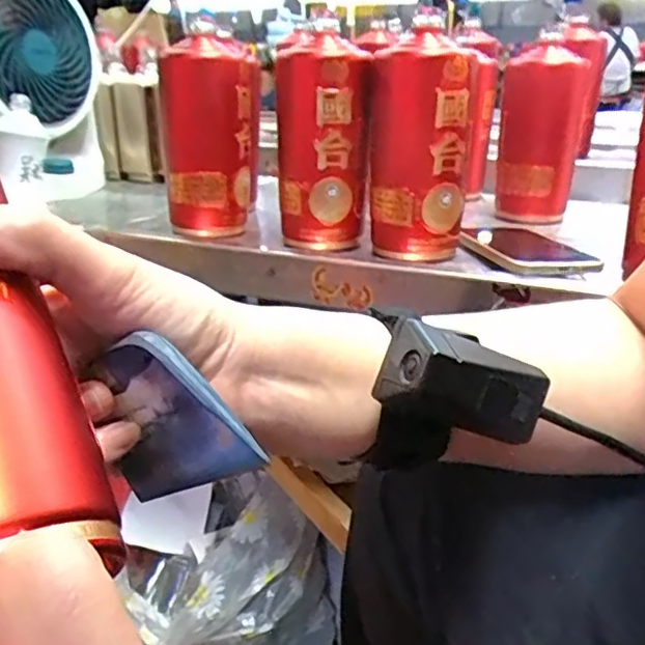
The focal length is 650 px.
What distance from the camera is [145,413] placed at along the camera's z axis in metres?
0.228

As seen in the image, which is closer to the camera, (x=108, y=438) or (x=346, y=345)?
(x=108, y=438)

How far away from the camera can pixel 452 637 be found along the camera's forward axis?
0.330 m

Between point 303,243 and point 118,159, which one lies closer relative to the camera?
point 303,243

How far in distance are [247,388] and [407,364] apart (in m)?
0.062

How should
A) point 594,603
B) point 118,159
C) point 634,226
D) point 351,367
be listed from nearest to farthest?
point 351,367 → point 594,603 → point 634,226 → point 118,159

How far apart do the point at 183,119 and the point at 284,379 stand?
425mm

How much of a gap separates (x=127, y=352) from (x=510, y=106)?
1.923 ft

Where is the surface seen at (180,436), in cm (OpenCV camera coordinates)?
(-5.0, 4.0, 22.6)

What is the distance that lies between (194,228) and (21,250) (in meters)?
0.432

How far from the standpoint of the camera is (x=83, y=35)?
87.4 cm

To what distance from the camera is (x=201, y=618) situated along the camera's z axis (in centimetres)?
72.3

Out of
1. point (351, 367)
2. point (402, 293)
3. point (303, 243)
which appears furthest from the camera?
point (303, 243)

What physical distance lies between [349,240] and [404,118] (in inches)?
4.56

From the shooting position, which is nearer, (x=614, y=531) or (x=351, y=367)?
(x=351, y=367)

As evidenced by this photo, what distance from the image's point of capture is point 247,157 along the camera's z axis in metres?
0.629

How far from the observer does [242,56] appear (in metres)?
0.619

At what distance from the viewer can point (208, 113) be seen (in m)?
0.620

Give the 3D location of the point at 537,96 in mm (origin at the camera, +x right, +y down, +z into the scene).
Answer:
(223, -234, 669)

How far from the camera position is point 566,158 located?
689 mm

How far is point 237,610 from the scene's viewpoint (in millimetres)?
737

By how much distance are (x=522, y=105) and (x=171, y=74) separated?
14.09 inches

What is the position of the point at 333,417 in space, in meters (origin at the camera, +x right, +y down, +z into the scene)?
(0.004, 0.038, 0.260)
